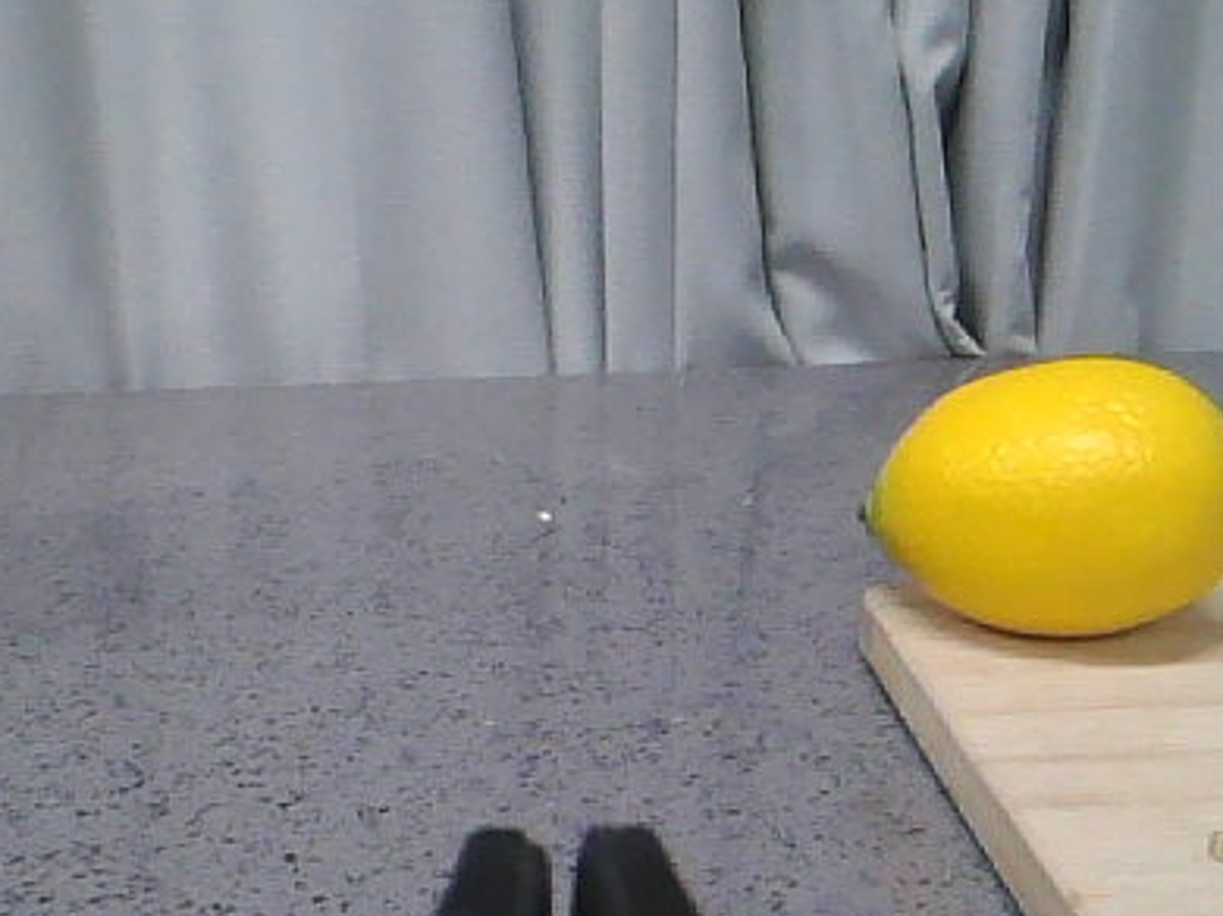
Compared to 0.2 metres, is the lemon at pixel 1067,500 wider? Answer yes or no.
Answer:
No
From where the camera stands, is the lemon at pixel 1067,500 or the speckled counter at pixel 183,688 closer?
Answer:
the lemon
